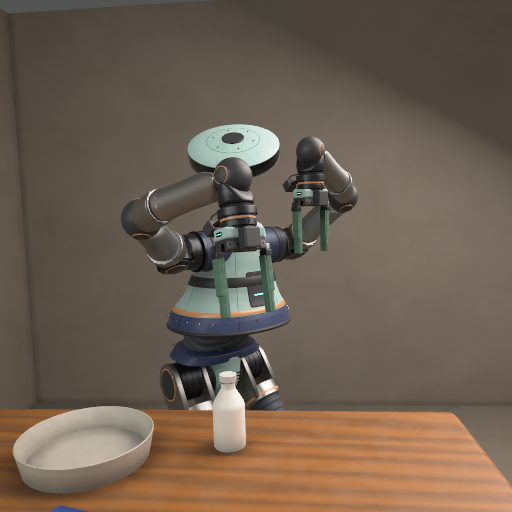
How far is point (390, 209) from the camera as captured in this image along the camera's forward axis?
2.800m

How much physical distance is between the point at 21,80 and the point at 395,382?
116.28 inches

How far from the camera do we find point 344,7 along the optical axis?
2709mm

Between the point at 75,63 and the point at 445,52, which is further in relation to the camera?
the point at 75,63

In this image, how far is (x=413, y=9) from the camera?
2681 mm

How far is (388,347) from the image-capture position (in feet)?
9.457

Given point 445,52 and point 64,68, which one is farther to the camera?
point 64,68

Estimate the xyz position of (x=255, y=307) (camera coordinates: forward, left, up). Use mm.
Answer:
(1374, 1, -150)

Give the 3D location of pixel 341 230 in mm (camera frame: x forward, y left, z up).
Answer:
(2835, -514, 153)

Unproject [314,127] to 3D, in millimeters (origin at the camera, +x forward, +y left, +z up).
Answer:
(2788, -346, 759)

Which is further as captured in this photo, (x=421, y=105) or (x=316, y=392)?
(x=316, y=392)

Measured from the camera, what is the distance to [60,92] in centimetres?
288.7

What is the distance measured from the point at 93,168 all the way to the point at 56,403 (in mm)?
1542

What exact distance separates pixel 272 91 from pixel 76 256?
1.583 m

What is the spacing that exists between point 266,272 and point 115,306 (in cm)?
237.2

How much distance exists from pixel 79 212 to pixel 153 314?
0.788 metres

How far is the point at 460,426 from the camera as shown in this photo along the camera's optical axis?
37.17 inches

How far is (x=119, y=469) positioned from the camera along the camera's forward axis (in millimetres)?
781

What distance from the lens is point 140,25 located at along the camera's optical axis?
280.9 cm

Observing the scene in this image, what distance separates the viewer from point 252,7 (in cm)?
274.9

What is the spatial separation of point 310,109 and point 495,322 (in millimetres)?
1679
